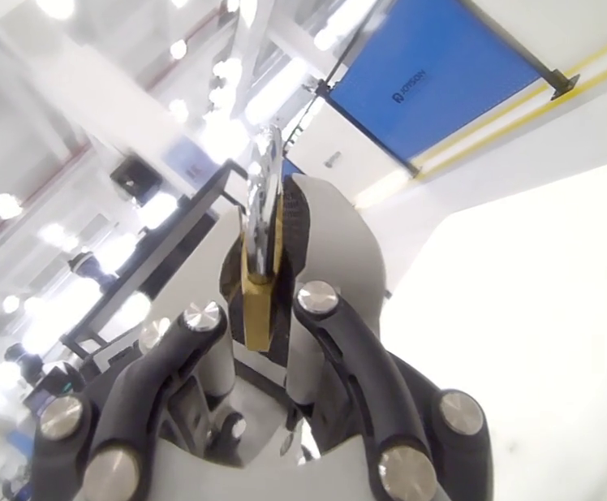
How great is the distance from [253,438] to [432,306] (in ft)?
1.48

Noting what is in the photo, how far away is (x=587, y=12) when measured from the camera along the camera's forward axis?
1.83 metres

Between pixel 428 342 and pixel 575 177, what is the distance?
278mm

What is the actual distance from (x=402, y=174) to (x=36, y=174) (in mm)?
3844

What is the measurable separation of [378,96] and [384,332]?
2630 mm

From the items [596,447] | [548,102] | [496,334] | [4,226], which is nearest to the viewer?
[596,447]

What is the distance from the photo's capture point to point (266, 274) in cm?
12.7

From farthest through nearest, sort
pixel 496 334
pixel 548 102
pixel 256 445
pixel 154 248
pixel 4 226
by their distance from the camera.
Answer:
pixel 4 226 > pixel 548 102 > pixel 154 248 > pixel 496 334 > pixel 256 445

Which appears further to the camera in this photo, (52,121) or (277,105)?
(277,105)

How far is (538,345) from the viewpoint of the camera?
38.2 cm

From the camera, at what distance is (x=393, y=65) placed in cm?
264.5

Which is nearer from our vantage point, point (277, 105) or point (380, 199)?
point (380, 199)

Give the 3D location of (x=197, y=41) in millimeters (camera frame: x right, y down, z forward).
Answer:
(-1343, -2623, 4597)

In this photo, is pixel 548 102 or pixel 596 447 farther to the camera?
pixel 548 102

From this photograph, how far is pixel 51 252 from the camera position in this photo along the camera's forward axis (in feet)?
16.59

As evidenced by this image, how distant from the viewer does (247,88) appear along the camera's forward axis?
5575 millimetres

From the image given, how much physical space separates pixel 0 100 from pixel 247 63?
315.4 cm

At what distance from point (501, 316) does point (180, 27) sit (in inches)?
185.38

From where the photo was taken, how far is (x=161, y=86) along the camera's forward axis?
4.48 m

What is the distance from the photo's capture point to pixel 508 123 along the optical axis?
247.7 centimetres

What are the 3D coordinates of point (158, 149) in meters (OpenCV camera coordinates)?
(-1.038, -0.710, 2.651)

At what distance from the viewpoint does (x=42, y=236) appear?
480.9 centimetres

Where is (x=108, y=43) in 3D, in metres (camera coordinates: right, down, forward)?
(-1.857, -1.956, 3.371)
